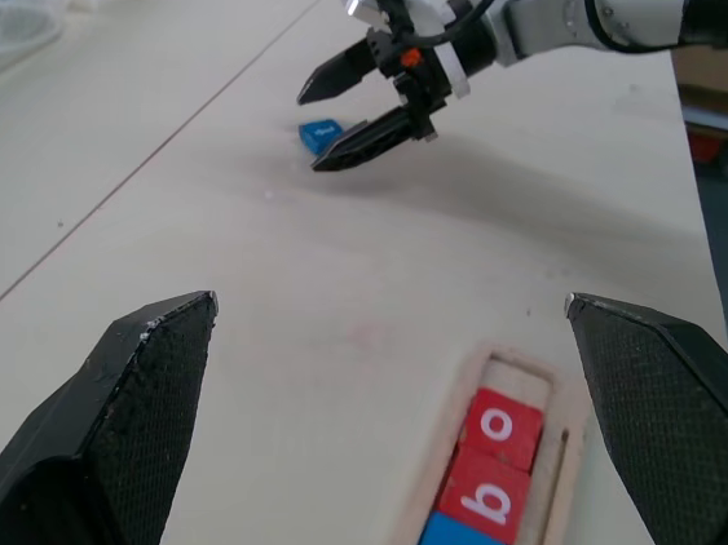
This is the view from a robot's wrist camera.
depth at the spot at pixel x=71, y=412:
5.9 centimetres
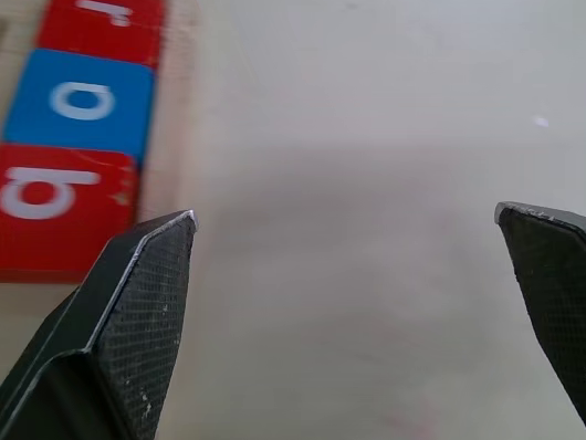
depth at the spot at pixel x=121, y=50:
12.2 centimetres
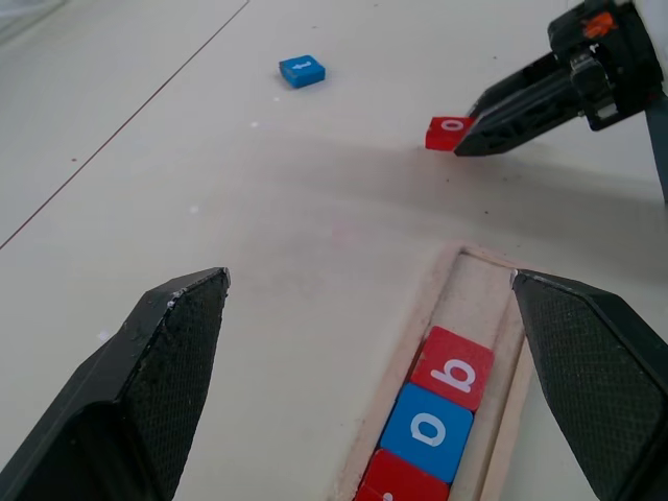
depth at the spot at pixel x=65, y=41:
37.3 centimetres
